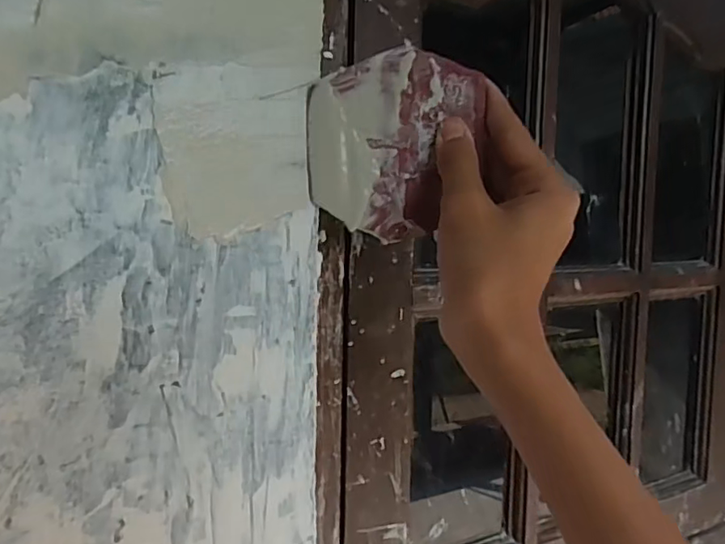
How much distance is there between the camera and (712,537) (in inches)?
23.98

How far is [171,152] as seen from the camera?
0.278 metres

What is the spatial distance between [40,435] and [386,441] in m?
0.218

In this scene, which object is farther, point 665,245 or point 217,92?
point 665,245

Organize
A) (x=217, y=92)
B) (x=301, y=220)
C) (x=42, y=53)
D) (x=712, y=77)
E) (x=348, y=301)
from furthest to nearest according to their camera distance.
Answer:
(x=712, y=77) > (x=348, y=301) > (x=301, y=220) > (x=217, y=92) > (x=42, y=53)

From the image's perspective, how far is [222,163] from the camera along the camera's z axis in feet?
0.953

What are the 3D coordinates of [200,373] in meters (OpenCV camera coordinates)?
(-0.084, 0.053, 0.295)

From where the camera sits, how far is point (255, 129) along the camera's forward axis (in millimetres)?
296

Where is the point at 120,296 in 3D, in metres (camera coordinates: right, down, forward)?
(-0.116, 0.012, 0.273)

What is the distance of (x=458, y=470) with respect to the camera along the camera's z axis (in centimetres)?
45.4

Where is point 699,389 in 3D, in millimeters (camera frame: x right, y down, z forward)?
(359, 125, 608)

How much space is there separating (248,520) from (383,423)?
11.7 cm

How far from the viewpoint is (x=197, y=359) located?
0.294m

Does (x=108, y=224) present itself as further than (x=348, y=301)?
No

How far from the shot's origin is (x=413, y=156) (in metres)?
0.311

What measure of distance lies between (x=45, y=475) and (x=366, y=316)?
201 mm

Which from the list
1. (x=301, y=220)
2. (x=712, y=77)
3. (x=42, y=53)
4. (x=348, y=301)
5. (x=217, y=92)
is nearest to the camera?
(x=42, y=53)

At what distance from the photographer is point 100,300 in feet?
0.879

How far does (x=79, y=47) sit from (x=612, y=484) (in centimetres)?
30.0

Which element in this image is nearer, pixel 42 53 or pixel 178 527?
pixel 42 53

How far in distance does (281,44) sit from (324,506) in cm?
28.3

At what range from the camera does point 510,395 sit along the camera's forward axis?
266 millimetres

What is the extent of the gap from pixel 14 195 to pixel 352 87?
0.561 feet
